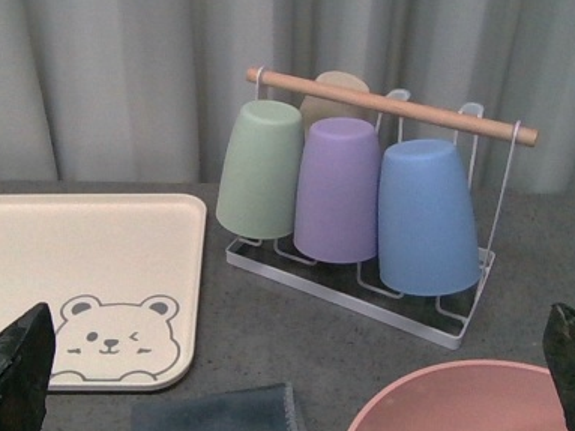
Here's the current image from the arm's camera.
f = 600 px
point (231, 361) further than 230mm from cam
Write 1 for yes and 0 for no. 1
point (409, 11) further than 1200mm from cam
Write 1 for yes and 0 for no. 0
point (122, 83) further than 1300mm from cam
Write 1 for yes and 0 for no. 0
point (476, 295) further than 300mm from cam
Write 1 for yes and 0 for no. 1
